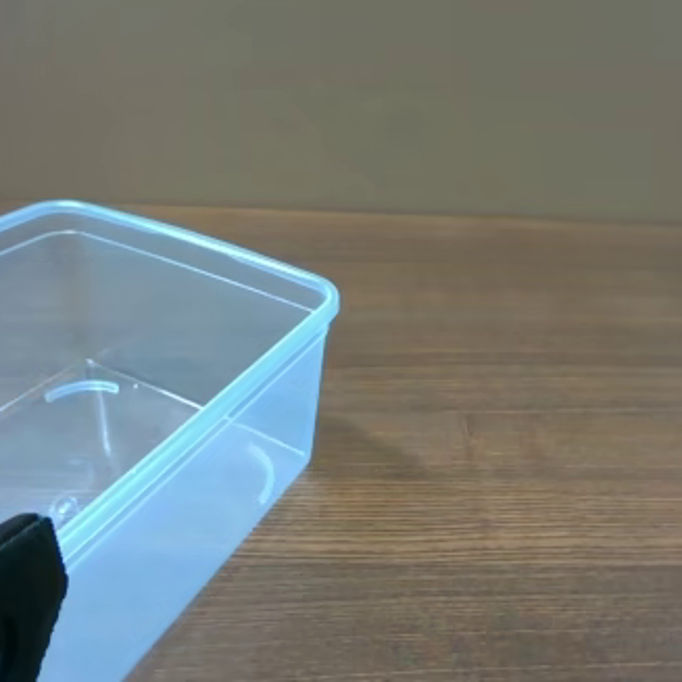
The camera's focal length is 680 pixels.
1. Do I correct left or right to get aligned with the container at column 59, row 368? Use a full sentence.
To bring the tool in line with the container at column 59, row 368, nudge it left.
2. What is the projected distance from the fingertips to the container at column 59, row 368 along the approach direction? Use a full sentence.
To be level with the container at column 59, row 368, the gripper must still advance 25.3 cm.
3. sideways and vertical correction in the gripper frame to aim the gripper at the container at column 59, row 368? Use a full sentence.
To line the gripper up with the container at column 59, row 368 in its own frame, it should move 18.4 cm to the left and 12.4 cm down.
